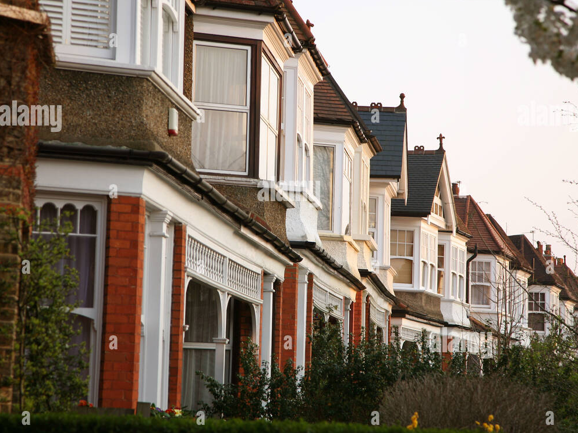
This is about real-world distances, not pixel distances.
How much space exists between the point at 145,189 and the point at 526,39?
6.06 meters

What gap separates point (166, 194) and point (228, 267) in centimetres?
316

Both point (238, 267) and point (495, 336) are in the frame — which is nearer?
point (238, 267)

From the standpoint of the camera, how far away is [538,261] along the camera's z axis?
2285 inches

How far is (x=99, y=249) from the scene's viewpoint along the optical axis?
965 centimetres

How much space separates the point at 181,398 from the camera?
42.0 ft

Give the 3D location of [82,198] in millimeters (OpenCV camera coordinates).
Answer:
(-2085, -183, 9641)

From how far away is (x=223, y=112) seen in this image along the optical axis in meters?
14.3

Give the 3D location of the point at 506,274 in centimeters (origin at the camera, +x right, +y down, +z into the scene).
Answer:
(951, 255, 4175)

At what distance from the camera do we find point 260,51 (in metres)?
14.5

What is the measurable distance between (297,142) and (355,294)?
6.83 m

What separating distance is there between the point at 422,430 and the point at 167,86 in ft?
15.3

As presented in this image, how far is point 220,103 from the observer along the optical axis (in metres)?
14.3

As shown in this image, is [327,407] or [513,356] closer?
[327,407]

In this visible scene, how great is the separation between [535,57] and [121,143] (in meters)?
6.26

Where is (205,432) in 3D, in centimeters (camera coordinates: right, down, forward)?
(-69, 180, 792)

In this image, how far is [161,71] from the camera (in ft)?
35.7

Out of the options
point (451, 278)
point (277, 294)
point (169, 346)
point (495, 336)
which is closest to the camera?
point (169, 346)

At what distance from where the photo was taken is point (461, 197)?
1915 inches

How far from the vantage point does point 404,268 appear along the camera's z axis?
33059mm

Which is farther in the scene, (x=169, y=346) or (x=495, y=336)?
(x=495, y=336)

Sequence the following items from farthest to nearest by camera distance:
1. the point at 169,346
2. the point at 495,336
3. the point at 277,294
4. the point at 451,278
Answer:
the point at 451,278 > the point at 495,336 > the point at 277,294 > the point at 169,346

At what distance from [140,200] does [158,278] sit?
108cm
